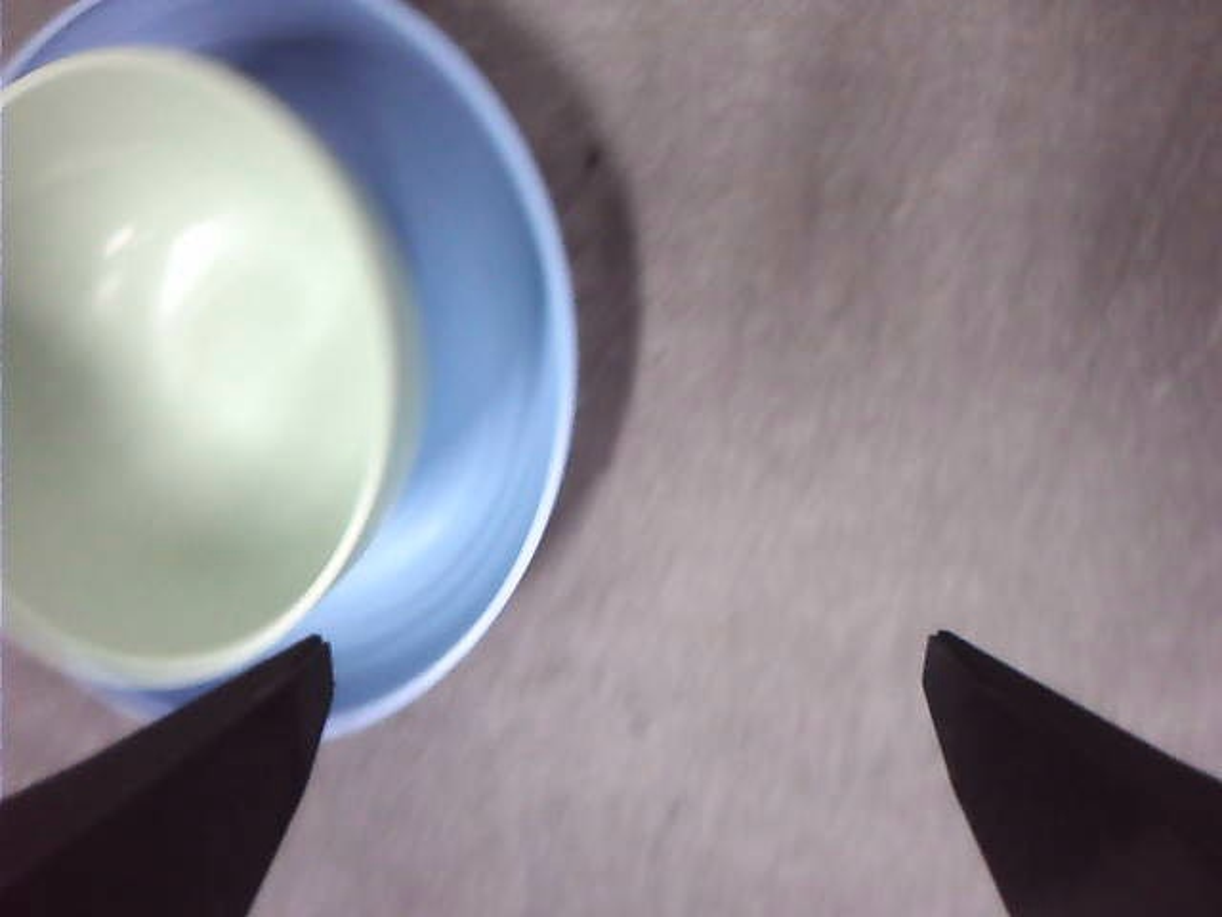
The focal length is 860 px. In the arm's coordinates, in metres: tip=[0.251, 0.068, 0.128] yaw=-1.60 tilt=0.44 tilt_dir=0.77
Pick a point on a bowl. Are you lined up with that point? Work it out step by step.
Bowl: at (182, 365)
Where the gripper would land: (755, 545)
Offset right in the picture ≈ -0.166 m
Offset up in the picture ≈ 0.045 m
Picture right, in the arm's axes = (cos(yaw), sin(yaw)) = (cos(-1.60), sin(-1.60)) = (-0.029, -1.000)
Picture up, in the arm's axes = (-sin(yaw), cos(yaw)) = (1.000, -0.029)
Move = offset right * picture right + offset up * picture up = -0.166 * (-0.029, -1.000) + 0.045 * (1.000, -0.029) = (0.050, 0.165) m
Goal = tip + move = (0.251, 0.068) + (0.050, 0.165) = (0.301, 0.233) m
Length of the move = sqrt(0.050^2 + 0.165^2) = 0.172 m
Lined up (within 0.02 m)? 0.172 >= 0.02, so no
